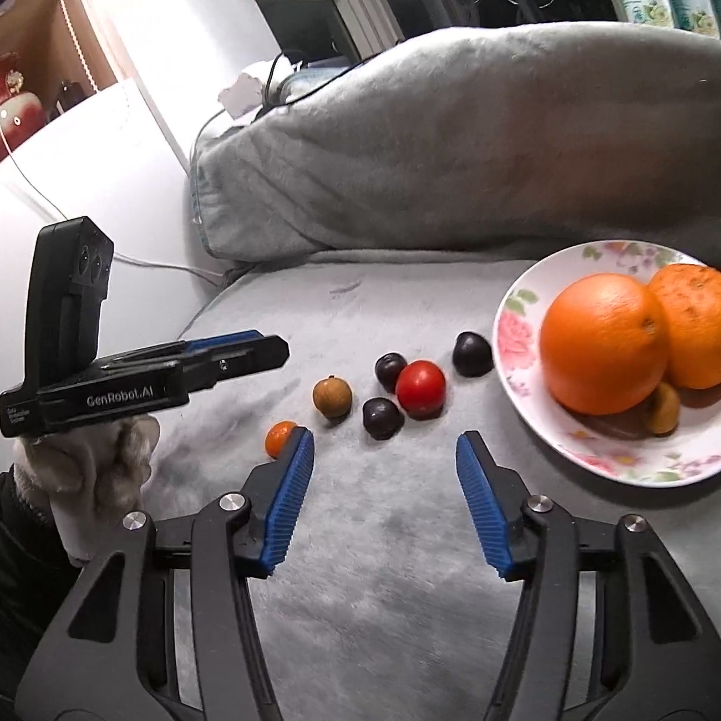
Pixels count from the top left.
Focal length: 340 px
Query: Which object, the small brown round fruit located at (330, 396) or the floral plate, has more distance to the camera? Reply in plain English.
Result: I'd go with the small brown round fruit.
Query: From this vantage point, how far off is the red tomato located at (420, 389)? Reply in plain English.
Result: I'd say 19.3 cm.
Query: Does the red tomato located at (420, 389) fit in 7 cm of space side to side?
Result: Yep.
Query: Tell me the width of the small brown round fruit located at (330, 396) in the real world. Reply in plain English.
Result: I'd estimate 2.6 cm.
